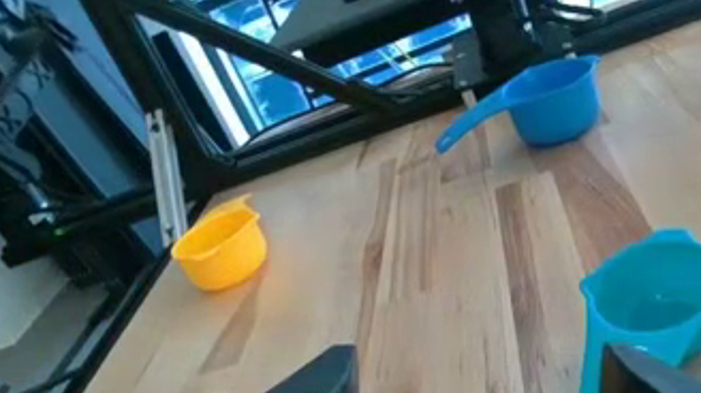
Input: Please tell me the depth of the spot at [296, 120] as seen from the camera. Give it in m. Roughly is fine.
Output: 0.86 metres from the camera.
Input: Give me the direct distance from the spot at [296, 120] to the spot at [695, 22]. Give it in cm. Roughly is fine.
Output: Somewhere around 45 centimetres.
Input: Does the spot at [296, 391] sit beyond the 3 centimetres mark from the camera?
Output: Yes.
